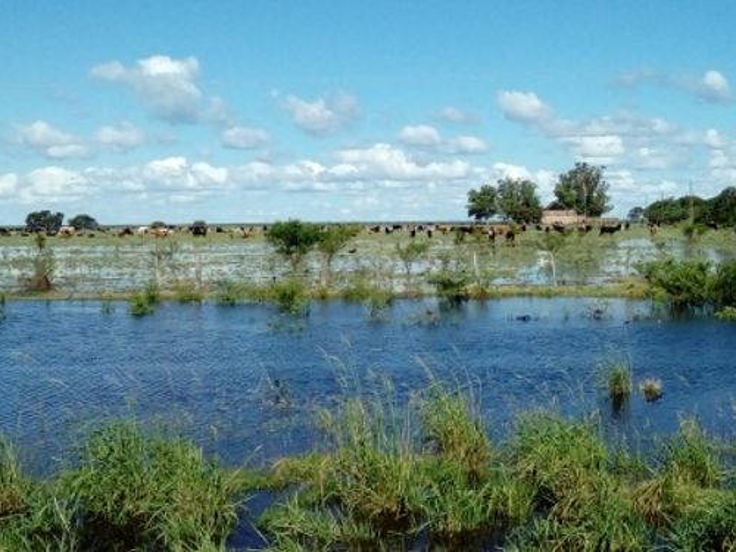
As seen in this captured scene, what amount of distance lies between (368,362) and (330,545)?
13.0m

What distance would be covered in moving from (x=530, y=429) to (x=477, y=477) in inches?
39.6

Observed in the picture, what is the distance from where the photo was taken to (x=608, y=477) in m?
11.4

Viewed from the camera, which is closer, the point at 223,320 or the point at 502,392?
the point at 502,392

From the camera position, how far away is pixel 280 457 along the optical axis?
49.3 feet

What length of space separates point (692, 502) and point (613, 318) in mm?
20775

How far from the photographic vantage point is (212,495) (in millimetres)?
11552

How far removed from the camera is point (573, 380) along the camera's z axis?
840 inches

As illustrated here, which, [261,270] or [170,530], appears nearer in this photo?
[170,530]

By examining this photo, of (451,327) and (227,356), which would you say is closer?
(227,356)

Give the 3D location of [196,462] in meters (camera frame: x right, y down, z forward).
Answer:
(-2.06, 2.25, 11.63)

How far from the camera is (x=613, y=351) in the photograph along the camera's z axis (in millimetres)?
25199

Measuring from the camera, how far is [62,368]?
2460 cm

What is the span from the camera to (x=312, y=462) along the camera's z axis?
13814mm

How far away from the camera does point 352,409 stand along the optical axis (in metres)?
12.4

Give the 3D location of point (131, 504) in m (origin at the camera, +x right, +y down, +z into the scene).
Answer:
(-2.83, 2.73, 11.57)

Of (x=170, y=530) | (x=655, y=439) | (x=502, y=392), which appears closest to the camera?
(x=170, y=530)

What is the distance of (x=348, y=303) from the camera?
37470 mm

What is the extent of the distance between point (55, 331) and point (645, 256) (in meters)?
38.3

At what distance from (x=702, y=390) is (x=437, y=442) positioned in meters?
9.17

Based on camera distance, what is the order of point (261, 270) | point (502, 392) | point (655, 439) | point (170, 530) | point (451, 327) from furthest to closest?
point (261, 270) → point (451, 327) → point (502, 392) → point (655, 439) → point (170, 530)

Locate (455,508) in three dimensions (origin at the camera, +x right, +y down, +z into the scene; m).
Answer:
(1.02, 2.72, 11.20)

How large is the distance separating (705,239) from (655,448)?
225 feet
